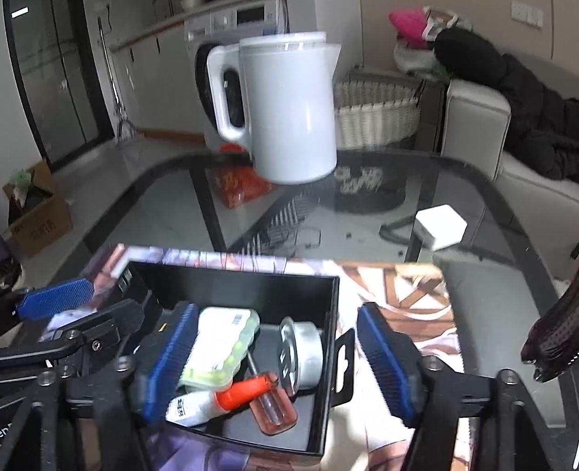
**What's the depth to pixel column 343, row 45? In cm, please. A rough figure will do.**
110 centimeters.

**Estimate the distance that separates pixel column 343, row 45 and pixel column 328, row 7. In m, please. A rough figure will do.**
0.23 meters.

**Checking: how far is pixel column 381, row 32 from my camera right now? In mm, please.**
1161 millimeters.

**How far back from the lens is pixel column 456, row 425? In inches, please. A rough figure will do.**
2 inches.

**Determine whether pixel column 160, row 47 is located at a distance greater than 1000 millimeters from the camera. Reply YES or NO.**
YES.

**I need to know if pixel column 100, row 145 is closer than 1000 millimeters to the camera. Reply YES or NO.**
NO.

